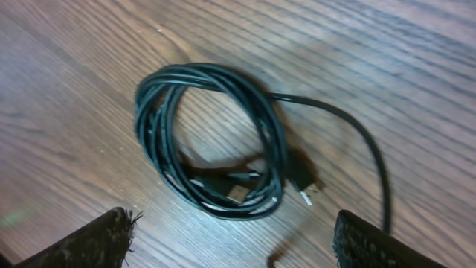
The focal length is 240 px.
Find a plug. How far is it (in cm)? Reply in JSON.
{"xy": [300, 170], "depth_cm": 18.1}
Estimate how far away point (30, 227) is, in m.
0.296
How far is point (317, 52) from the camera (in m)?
0.170
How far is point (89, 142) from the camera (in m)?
0.243
